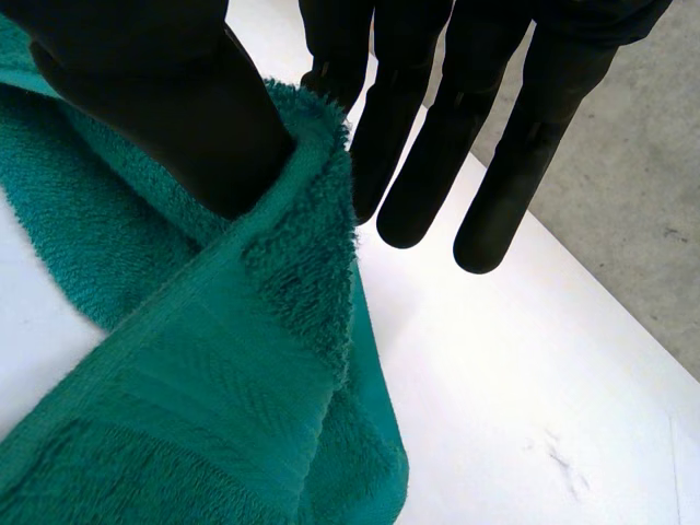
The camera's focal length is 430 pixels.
Depth to pixel (411, 444), please.
A. 0.232 m B. 0.351 m C. 0.530 m
A

what's the real distance pixel (475, 337) to pixel (572, 496)
A. 0.118 m B. 0.204 m
A

ok so pixel (430, 469) and pixel (663, 366), which one is further away from the camera in this shot
A. pixel (430, 469) B. pixel (663, 366)
B

What distance separates pixel (663, 366) from pixel (524, 243)?
A. 0.235 m B. 0.404 m
A

Need depth of pixel (595, 153) from the camera.
A. 0.562 m B. 0.809 m C. 1.165 m D. 1.678 m
A

What's the z-distance of pixel (524, 243) from the camera?
A. 0.745 m B. 0.528 m C. 0.374 m
B

How far apart are pixel (411, 444) and pixel (430, 469) in real space, point to point?
A. 0.016 m B. 0.029 m
A

